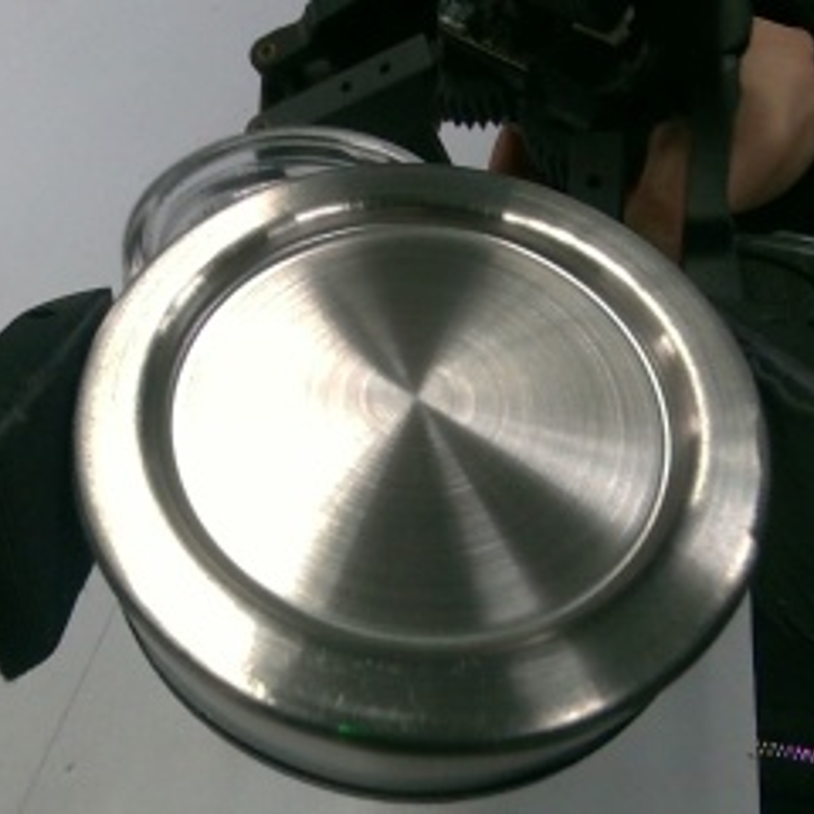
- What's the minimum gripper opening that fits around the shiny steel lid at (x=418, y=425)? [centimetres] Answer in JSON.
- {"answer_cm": 7.2}
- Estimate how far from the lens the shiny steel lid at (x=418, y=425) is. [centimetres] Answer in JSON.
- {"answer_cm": 8.2}
